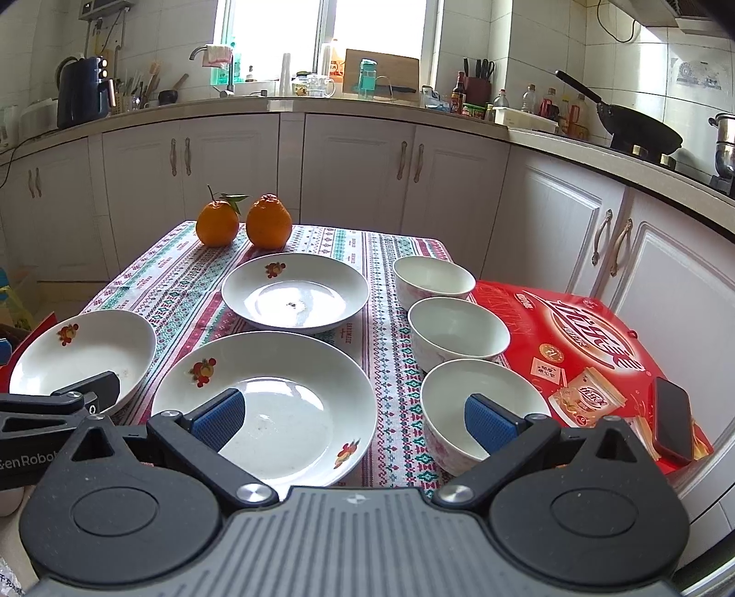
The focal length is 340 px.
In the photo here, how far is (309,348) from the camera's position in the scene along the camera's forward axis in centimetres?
32.1

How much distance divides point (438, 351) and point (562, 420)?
0.585 ft

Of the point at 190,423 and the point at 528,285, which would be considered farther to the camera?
the point at 528,285

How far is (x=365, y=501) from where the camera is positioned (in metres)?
0.055

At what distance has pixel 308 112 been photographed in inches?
39.48

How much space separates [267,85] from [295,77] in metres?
0.154

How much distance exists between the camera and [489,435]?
0.106m

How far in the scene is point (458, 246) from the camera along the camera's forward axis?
4.287 feet

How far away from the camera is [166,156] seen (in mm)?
1027

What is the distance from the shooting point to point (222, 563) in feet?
0.125

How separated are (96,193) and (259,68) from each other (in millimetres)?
973

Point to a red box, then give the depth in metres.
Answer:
(591,353), 0.423 metres

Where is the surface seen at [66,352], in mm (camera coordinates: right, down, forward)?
(-335, 43, 289)

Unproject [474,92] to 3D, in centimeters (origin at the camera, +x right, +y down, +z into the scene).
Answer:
(55.4, -103.5, 128.1)

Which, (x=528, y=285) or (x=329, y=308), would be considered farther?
(x=528, y=285)

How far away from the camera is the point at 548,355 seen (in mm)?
413

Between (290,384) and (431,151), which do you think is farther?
(431,151)

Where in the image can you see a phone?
(673, 421)

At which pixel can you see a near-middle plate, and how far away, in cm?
(270, 405), 28.6 cm

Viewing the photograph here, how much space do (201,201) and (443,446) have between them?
48.87 inches
